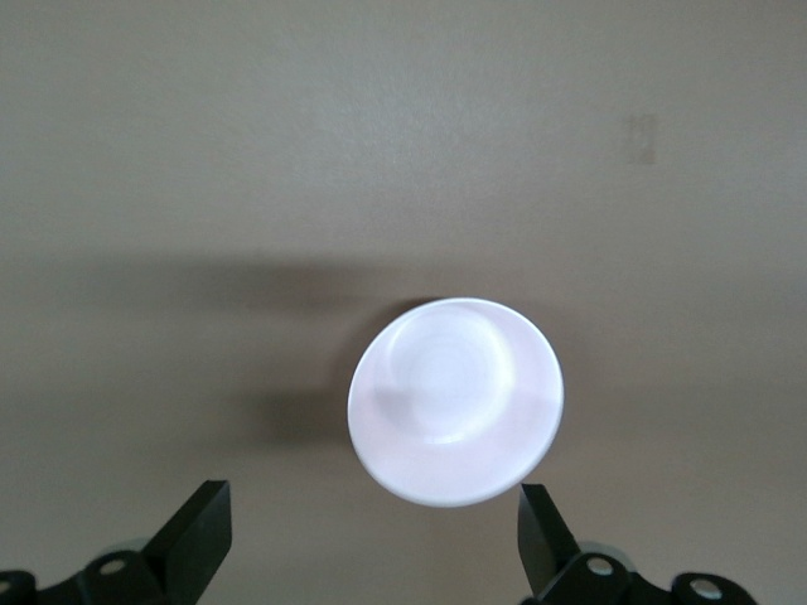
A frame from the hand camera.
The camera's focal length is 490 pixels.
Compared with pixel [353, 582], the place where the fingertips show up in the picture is higher.
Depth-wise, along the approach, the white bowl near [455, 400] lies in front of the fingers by 0.146 meters.
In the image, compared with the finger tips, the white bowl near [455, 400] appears higher.
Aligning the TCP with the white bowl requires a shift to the right.
